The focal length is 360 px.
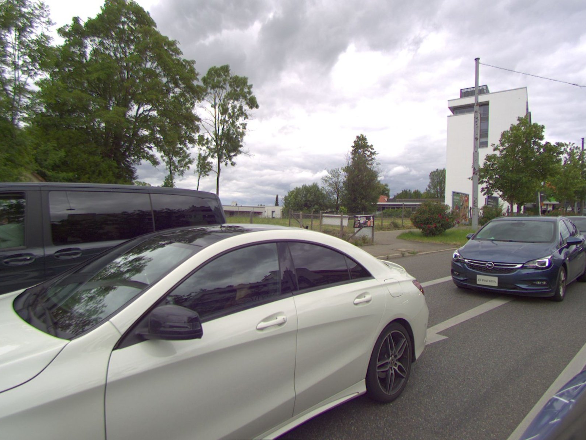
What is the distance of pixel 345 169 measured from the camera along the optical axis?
2696 inches

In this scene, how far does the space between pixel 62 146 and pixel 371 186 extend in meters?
49.1

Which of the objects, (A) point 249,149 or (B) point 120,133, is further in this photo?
(A) point 249,149

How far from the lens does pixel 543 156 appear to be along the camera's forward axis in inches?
1080

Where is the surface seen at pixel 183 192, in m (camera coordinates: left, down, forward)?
(1.47, -0.35, 4.78)

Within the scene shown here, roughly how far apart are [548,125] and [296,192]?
35.2 meters

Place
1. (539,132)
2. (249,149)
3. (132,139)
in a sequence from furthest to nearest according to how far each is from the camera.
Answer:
(249,149)
(539,132)
(132,139)

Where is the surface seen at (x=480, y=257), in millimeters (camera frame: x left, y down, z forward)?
(-3336, 637, 6726)

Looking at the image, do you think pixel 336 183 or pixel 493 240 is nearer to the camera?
pixel 493 240

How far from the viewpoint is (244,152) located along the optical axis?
35147mm

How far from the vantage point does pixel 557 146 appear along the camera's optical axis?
88.3ft

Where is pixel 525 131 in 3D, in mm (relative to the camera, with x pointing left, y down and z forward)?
(-16865, -6223, 27412)

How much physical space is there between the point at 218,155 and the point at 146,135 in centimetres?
999

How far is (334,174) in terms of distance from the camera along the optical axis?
61.5 metres

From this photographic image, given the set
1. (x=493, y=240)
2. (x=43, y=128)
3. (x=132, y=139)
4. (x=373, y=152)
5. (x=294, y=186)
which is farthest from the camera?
(x=373, y=152)

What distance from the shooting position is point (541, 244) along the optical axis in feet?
21.9

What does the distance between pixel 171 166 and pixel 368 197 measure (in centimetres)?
3415

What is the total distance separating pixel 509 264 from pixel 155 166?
75.0 feet

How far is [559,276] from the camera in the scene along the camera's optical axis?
6.45m

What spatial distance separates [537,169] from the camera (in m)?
29.1

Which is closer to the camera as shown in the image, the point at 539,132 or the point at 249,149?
the point at 539,132

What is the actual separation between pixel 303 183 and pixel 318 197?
10.6 ft

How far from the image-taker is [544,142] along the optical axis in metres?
28.7
